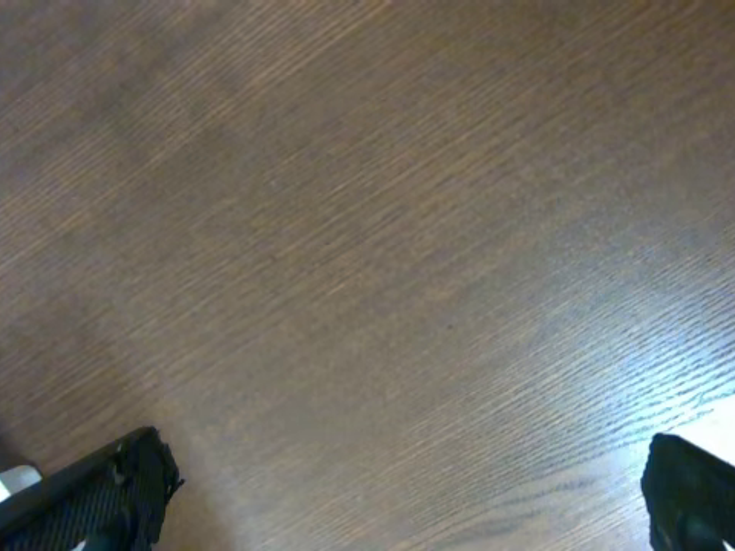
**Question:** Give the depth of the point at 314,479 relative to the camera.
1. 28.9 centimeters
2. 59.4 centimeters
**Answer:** 1

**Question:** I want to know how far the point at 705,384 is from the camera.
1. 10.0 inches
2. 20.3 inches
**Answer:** 1

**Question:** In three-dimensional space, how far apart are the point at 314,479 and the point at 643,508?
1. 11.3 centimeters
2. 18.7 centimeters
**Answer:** 2

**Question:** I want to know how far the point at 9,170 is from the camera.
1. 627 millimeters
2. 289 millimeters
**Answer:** 2

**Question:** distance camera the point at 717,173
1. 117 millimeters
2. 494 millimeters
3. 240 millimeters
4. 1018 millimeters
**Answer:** 3

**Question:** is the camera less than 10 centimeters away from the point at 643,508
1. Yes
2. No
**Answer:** 2

